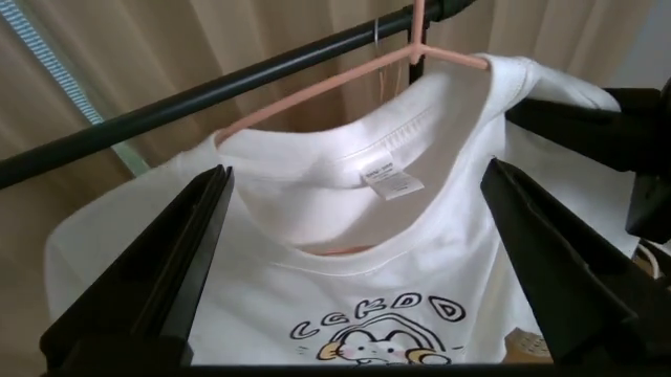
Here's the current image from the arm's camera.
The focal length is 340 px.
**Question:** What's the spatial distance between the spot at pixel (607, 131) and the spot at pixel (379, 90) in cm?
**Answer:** 52.1

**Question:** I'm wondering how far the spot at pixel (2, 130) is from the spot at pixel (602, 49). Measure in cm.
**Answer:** 127.8

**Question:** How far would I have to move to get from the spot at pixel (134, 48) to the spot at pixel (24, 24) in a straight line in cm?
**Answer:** 12.1

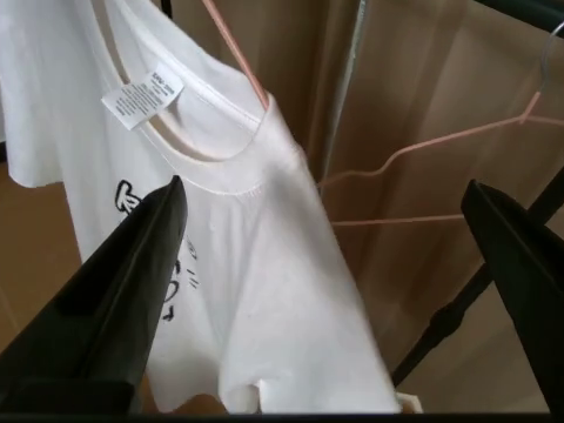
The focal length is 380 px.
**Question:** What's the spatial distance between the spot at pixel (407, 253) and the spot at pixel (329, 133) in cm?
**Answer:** 32.3

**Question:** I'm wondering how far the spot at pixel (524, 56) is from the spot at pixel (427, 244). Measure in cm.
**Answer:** 41.5

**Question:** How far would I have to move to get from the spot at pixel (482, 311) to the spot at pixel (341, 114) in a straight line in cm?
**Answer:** 49.9

